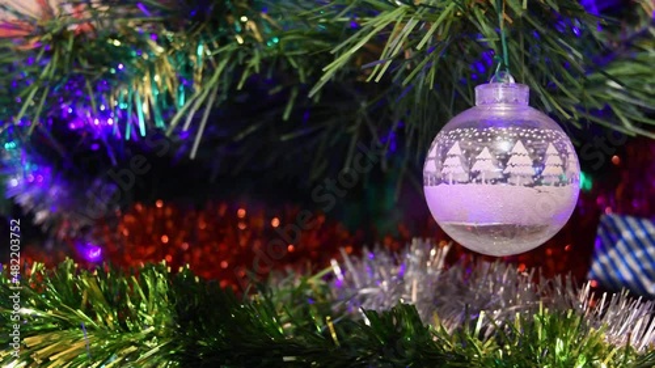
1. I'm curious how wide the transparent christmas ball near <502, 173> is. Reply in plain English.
I'd say 5.9 cm.
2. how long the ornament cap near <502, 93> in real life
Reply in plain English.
It measures roughly 2.1 cm.
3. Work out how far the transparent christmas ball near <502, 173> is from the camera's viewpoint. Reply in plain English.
43.9 cm.
